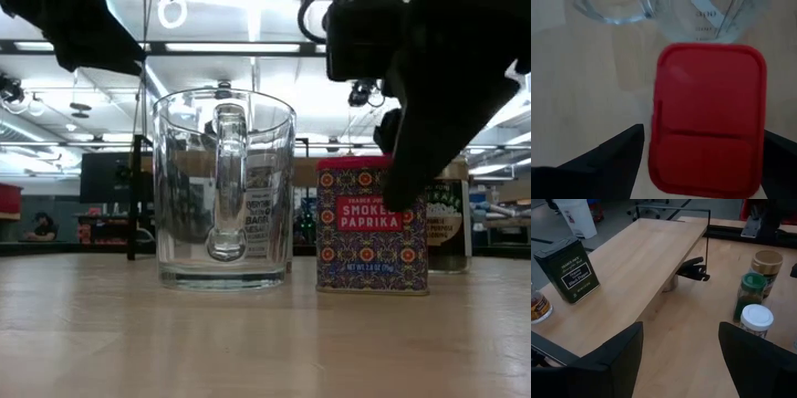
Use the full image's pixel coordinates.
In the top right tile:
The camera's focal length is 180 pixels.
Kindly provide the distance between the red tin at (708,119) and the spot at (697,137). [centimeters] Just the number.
0.9

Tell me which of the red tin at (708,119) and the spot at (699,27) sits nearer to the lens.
red tin at (708,119)

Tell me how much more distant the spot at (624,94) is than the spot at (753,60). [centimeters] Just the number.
9.5

